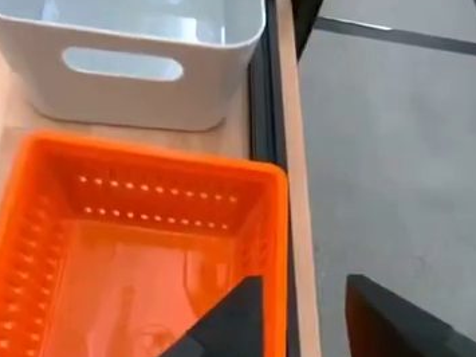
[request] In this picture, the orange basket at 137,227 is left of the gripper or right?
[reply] left
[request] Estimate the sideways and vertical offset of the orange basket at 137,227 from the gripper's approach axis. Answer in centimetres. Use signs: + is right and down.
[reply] [-8.5, 3.0]
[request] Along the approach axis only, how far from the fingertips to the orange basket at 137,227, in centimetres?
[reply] 13.5
